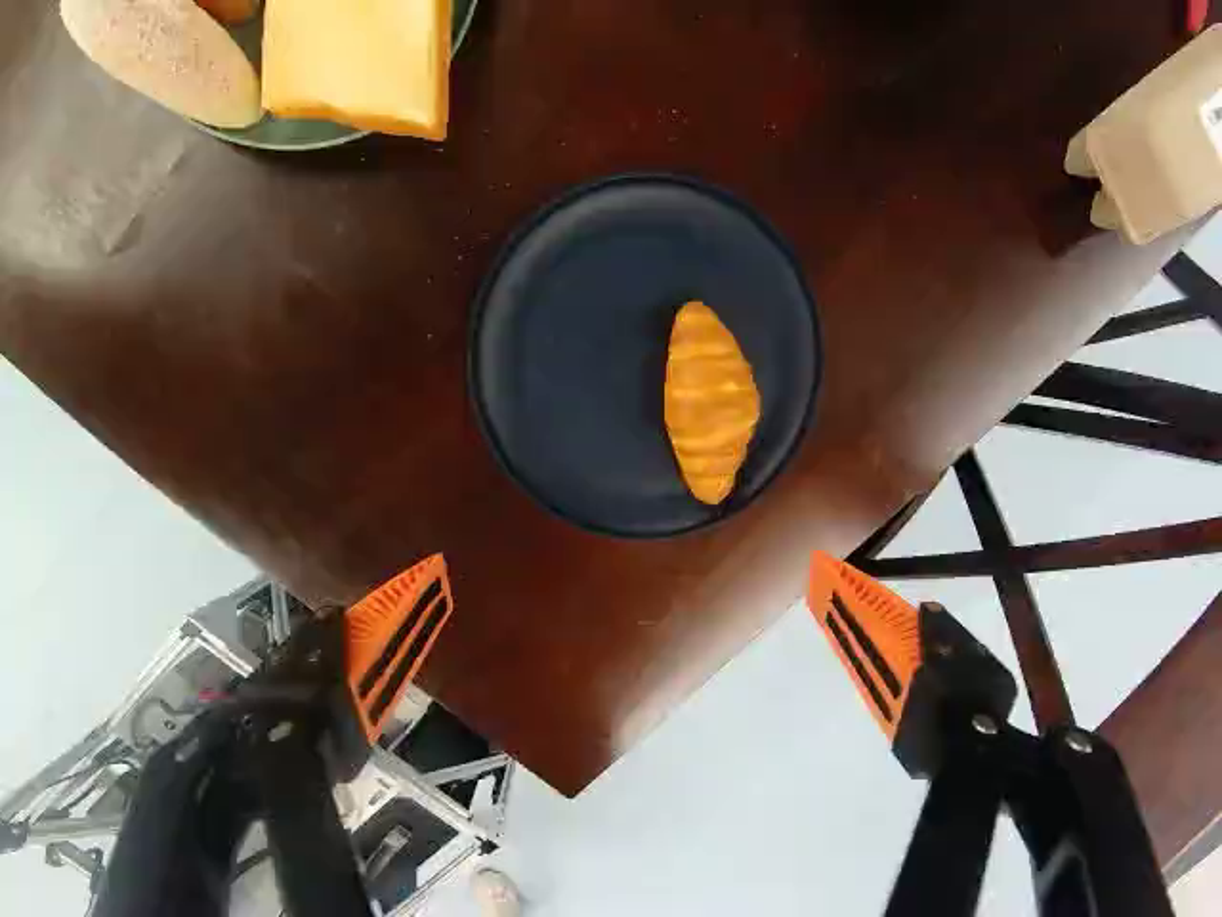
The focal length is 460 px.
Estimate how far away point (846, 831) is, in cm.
140.8
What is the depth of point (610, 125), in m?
0.31
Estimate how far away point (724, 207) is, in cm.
31.3
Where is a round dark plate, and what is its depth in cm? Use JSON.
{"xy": [562, 411], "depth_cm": 34.8}
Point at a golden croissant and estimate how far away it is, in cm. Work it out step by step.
Pixel: (713, 405)
Opposite edges: (712, 310), (712, 503)
Apparent span = 503 - 310 = 193 px
Physical span: about 13.8 cm
Distance = focal length * physical span / apparent span = 460 * 13.8 / 193 = 32.9 cm
